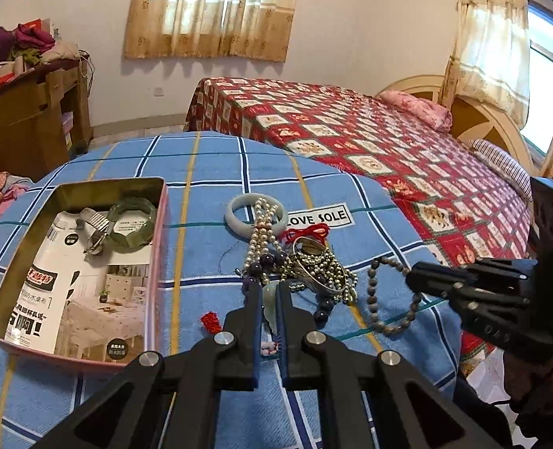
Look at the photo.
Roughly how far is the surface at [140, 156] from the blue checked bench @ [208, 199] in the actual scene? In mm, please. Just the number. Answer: 161
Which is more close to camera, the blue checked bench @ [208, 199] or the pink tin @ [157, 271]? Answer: pink tin
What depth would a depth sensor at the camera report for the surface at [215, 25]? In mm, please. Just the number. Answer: 1493
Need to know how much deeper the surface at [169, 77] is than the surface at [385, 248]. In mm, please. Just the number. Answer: 1446
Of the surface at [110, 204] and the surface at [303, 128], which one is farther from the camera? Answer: surface at [303, 128]
